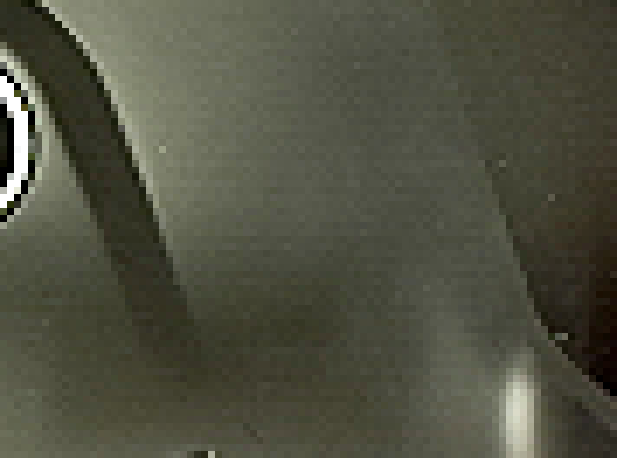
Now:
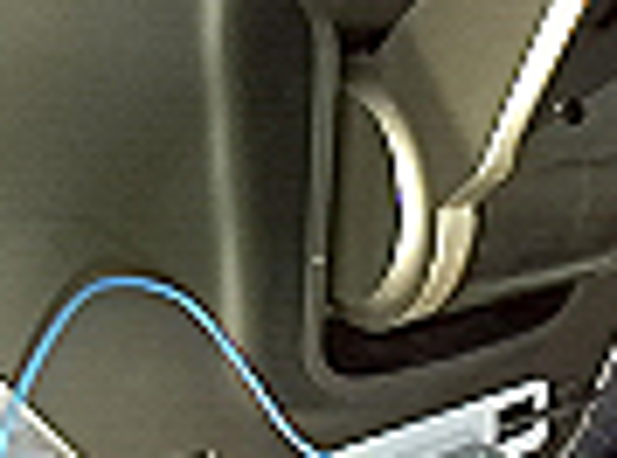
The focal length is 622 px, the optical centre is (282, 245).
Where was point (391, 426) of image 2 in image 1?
out of view
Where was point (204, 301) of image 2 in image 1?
out of view
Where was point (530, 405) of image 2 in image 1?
out of view
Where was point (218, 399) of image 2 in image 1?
out of view
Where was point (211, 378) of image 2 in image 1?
out of view
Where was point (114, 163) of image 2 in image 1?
out of view
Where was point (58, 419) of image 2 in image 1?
out of view
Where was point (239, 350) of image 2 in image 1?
out of view
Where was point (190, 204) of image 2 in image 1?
out of view
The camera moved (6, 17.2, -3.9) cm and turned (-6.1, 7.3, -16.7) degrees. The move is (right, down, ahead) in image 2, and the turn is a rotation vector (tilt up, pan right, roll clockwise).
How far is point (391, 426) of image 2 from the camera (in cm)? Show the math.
Match in image 1: out of view, so can't triangulate
Depth by eye ≈ 37.1 cm
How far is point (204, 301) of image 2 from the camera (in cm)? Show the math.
Match in image 1: out of view, so can't triangulate
Depth by eye ≈ 29.9 cm
